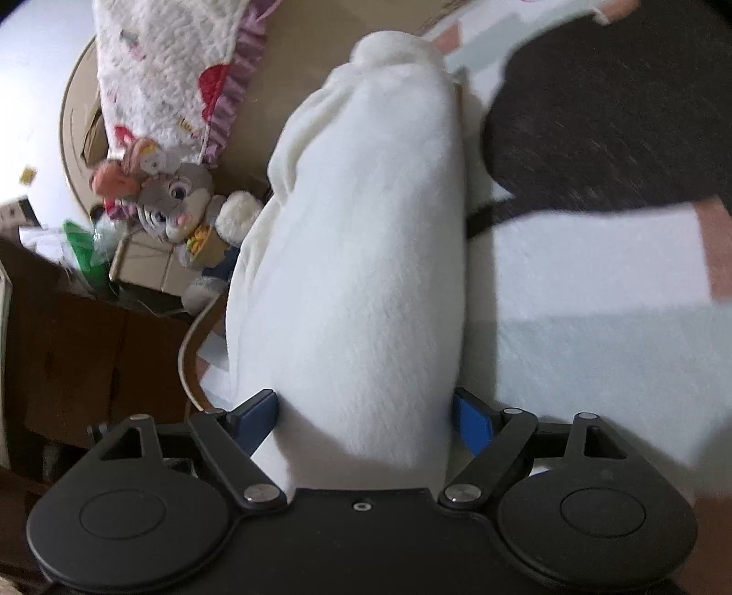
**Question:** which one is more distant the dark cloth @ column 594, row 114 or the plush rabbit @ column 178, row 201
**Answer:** The plush rabbit.

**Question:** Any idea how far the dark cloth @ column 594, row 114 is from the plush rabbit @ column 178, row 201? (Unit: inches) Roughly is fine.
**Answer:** About 30in.

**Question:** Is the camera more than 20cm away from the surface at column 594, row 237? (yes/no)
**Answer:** No.

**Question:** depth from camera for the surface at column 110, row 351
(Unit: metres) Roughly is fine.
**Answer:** About 0.58m.

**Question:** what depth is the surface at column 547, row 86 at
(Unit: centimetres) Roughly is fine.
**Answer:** About 14cm.

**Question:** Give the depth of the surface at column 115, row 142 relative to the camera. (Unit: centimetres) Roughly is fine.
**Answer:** About 71cm.

